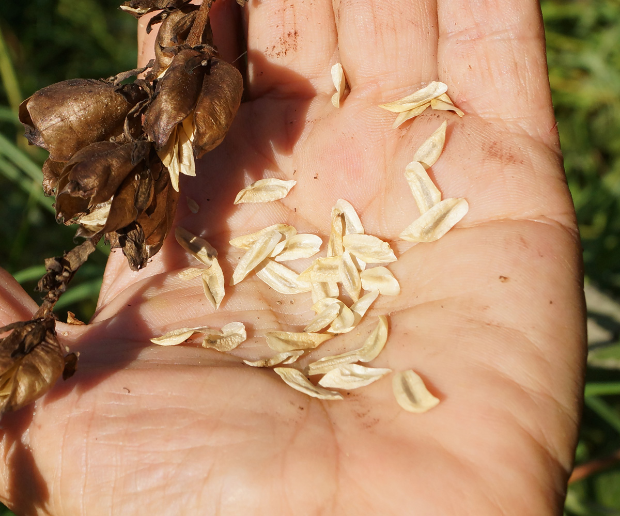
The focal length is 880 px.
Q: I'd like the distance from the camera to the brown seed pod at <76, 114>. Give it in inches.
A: About 6.4 inches.
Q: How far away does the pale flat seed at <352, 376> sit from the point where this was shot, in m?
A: The pale flat seed at <352, 376> sits about 0.154 meters away.
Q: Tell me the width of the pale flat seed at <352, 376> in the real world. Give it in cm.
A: Close to 0.4 centimeters.
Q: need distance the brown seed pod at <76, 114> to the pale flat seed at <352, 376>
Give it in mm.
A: 69 millimeters
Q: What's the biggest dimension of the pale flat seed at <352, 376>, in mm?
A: 13 millimeters, roughly.
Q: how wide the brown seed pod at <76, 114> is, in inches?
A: 0.5 inches, roughly.
